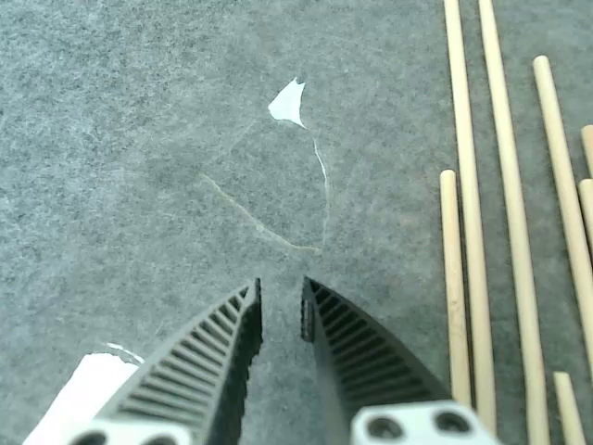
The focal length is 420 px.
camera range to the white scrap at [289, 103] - 0.178 m
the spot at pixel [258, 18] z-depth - 0.190 m
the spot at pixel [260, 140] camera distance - 0.174 m
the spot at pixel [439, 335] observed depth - 0.150 m
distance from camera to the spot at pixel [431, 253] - 0.158 m
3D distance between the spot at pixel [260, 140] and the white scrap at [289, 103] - 0.021 m
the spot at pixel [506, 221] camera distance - 0.161 m
